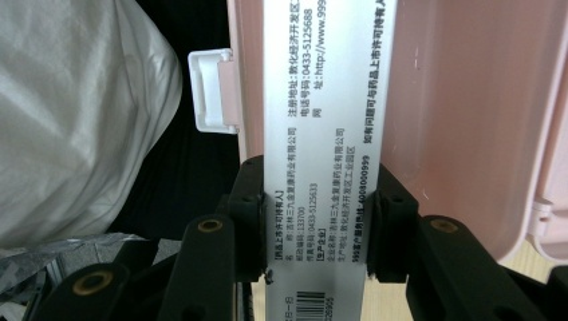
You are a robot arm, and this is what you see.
<question>Between the spot at pixel (481, 234) and the spot at pixel (355, 185), what's closest to the camera?
1. the spot at pixel (481, 234)
2. the spot at pixel (355, 185)</question>
<answer>2</answer>
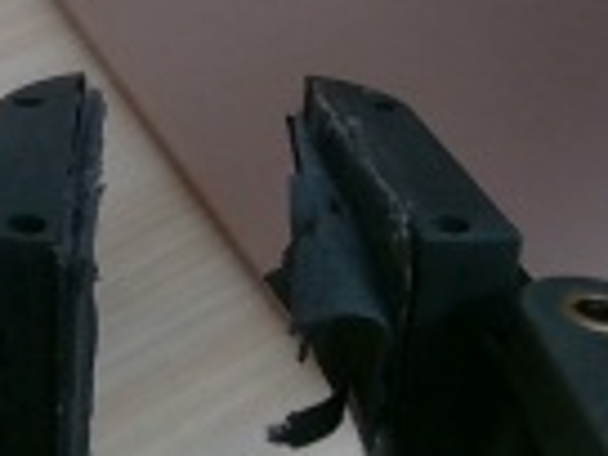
<question>Between the spot at pixel (587, 78) and the spot at pixel (109, 279), what's closest to the camera?
1. the spot at pixel (109, 279)
2. the spot at pixel (587, 78)</question>
<answer>2</answer>
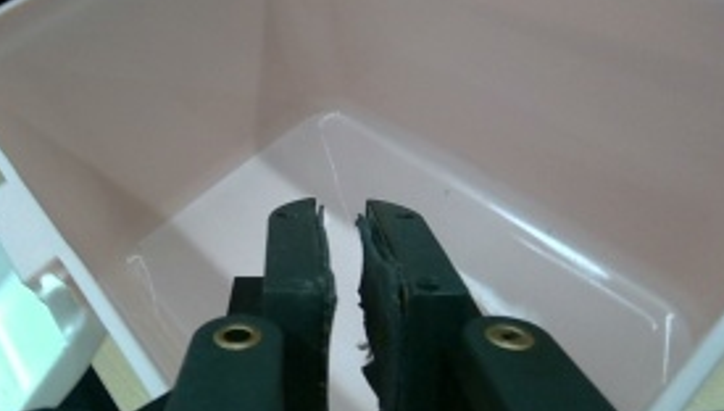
<question>Between the spot at pixel (567, 59) and the spot at pixel (404, 75), what's closest to the camera?
1. the spot at pixel (404, 75)
2. the spot at pixel (567, 59)</question>
<answer>2</answer>
